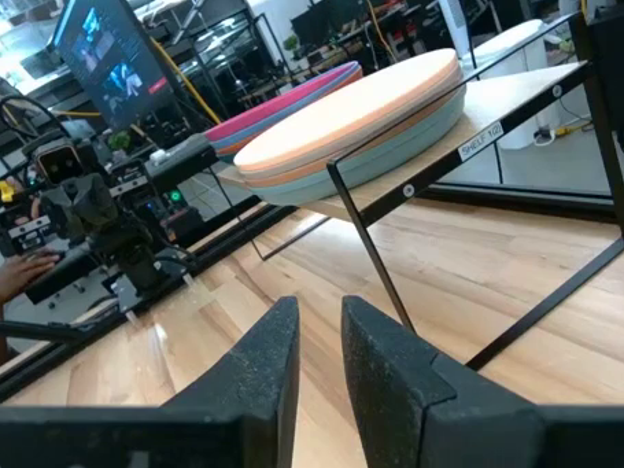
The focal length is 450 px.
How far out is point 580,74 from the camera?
11.82 inches

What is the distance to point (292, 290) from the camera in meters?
0.532

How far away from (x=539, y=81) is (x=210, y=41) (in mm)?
4320

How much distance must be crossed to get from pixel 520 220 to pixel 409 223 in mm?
135

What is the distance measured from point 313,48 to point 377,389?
4.537 m

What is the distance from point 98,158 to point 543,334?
544 mm

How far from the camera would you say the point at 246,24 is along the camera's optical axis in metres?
4.153

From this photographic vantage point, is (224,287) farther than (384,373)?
Yes

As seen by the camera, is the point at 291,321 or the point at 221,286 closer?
the point at 291,321

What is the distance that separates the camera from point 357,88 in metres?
0.360

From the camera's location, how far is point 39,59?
3.975 meters

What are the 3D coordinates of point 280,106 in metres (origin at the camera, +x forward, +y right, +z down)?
(0.451, -0.033, -0.129)

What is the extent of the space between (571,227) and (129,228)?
0.569 m

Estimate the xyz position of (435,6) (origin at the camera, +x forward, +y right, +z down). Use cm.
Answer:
(402.7, 109.1, -202.7)

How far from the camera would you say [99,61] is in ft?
4.016

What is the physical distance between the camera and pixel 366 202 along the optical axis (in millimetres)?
259

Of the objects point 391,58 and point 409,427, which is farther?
point 391,58

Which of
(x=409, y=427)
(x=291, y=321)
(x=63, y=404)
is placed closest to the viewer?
(x=409, y=427)

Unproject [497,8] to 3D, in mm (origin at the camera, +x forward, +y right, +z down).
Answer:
(3961, 1601, -1954)

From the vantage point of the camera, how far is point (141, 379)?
50.4cm

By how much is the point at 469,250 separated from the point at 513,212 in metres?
0.071

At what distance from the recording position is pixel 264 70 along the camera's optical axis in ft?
14.122

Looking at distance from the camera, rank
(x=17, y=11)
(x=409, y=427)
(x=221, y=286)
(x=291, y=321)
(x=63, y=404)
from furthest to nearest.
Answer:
(x=17, y=11) → (x=221, y=286) → (x=63, y=404) → (x=291, y=321) → (x=409, y=427)
